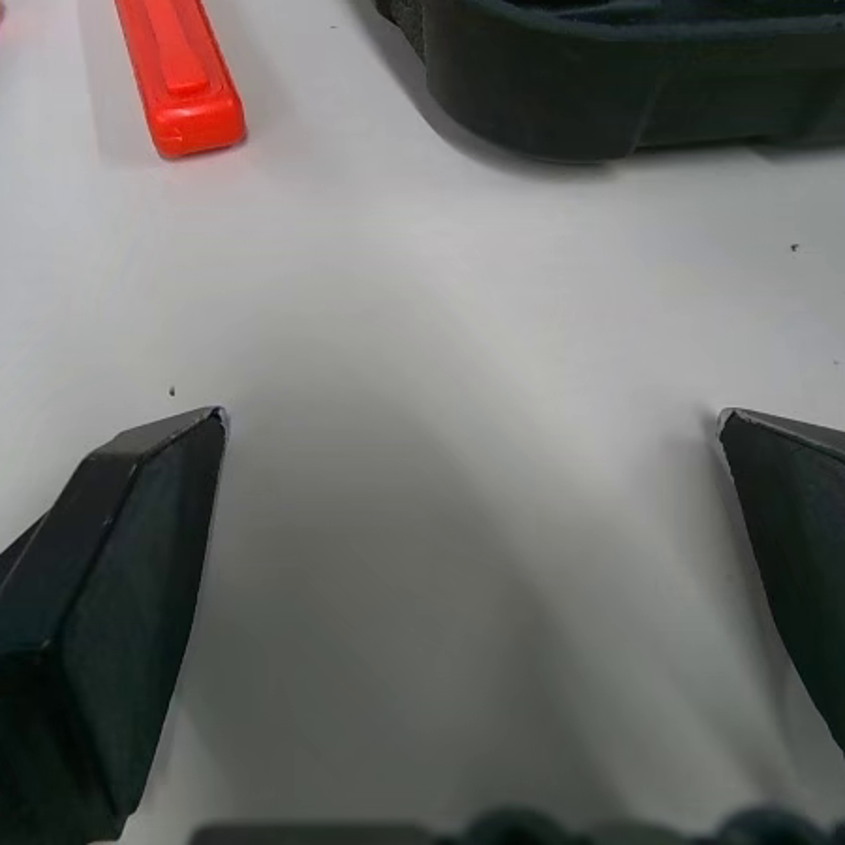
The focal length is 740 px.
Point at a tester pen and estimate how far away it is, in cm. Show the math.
Location: (175, 57)
Endpoints: (130, 57), (215, 34)
Apparent span = sqrt((215 - 130)^2 + (57 - 34)^2) = 88 px
Physical span: about 1.7 cm
Distance = focal length * physical span / apparent span = 740 * 1.7 / 88 = 14.3 cm
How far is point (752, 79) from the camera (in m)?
0.120
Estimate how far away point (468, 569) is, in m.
0.094
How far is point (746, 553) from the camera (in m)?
0.095
